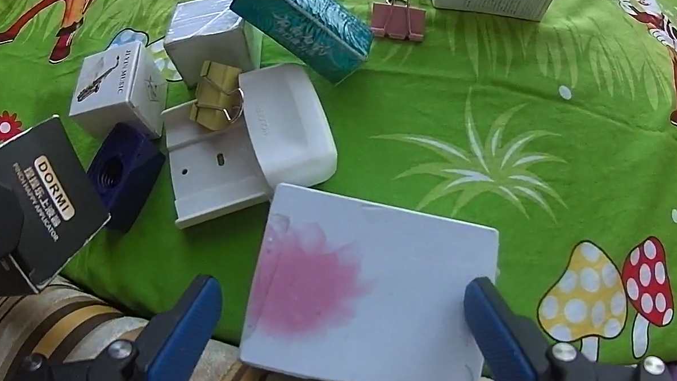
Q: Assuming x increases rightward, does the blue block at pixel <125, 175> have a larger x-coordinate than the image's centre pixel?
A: no
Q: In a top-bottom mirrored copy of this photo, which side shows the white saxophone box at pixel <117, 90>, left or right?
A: left
